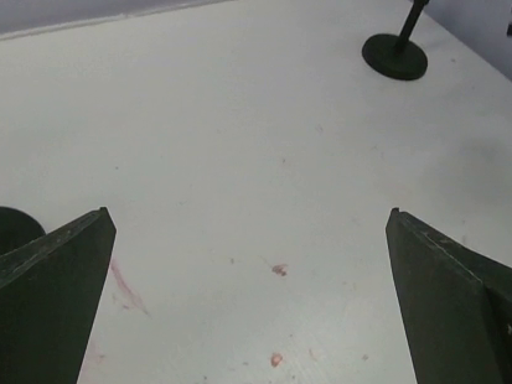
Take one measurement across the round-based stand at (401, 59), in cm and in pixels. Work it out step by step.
Real span ≈ 10.5 cm
Endpoints: (365, 45), (426, 69)
Apparent span = √((426 − 365)² + (69 − 45)²) = 66 px
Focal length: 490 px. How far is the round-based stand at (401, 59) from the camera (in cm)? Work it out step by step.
Depth = focal length × real span / apparent span = 490 × 10.5 / 66 = 78.0 cm
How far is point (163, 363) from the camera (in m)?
0.421
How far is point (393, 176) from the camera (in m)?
0.622
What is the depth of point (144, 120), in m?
0.607
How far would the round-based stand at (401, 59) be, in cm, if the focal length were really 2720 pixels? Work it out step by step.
Depth = focal length × real span / apparent span = 2720 × 10.5 / 66 = 432.7 cm
